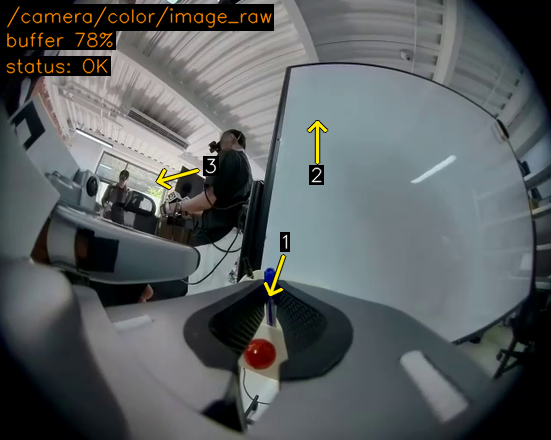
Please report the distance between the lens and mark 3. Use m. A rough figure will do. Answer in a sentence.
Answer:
The depth of mark 3 is 3.79 m.
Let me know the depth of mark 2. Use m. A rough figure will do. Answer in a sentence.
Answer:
The range from the camera to mark 2 is 0.26 m.
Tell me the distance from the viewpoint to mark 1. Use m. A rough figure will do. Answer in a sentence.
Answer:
In camera coordinates, mark 1 has a depth of 0.09 m.
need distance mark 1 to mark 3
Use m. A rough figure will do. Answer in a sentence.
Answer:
Measured in 3D, the distance from mark 1 to mark 3 is 5.90 m.
